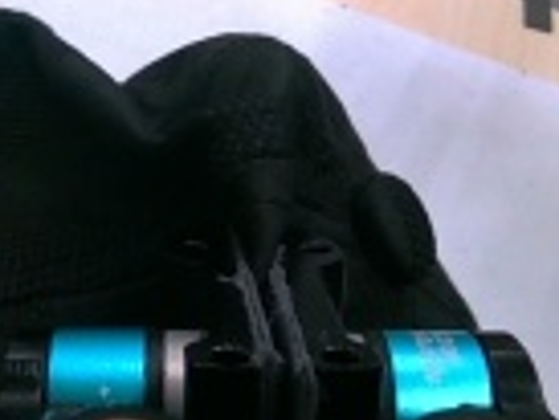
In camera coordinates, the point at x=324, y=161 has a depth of 138 mm.
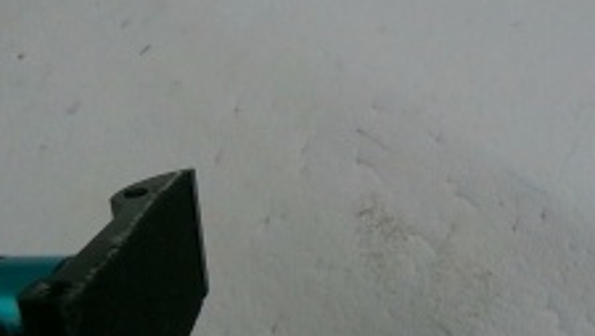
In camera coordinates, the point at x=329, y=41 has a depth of 205 mm.
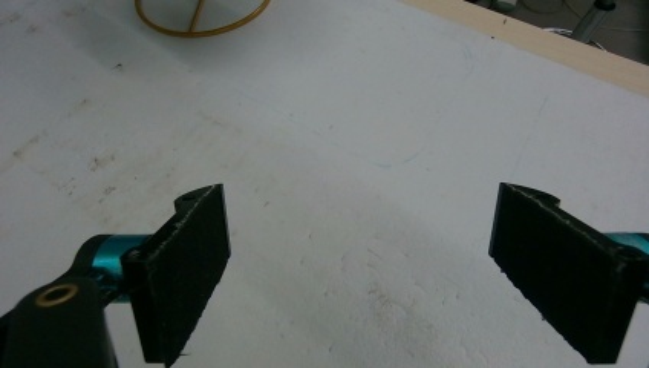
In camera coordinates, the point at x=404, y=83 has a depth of 308 mm.
